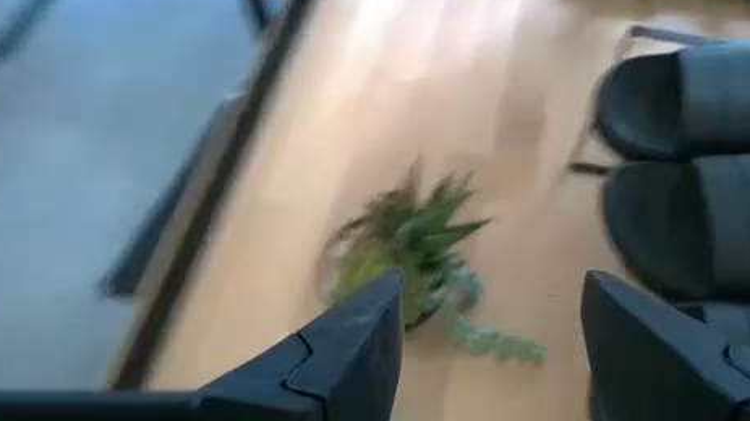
**From the camera's view, a person staring at the small green potted plant at (405,233) hears 'look at the black slide at (737,229)'. Which way do they turn, left or right?**
right

**Cutting the photo along a vertical line between the small green potted plant at (405,233) and the black slide at (737,229), which half, left or right, would the small green potted plant at (405,233) end up in?**
left

